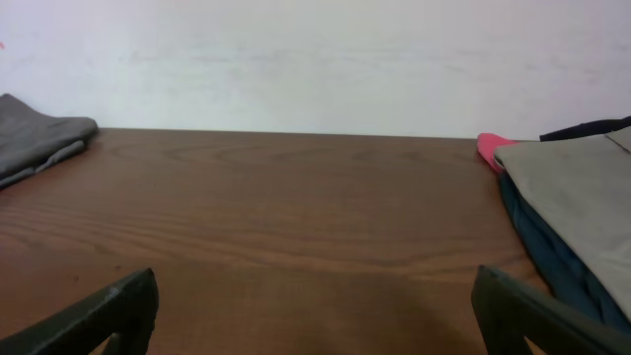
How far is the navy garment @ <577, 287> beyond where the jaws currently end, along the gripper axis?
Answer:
Around 15.0 cm.
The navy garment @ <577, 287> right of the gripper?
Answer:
Yes.
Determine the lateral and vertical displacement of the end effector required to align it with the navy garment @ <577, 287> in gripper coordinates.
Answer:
Right 24.0 cm and down 14.1 cm.
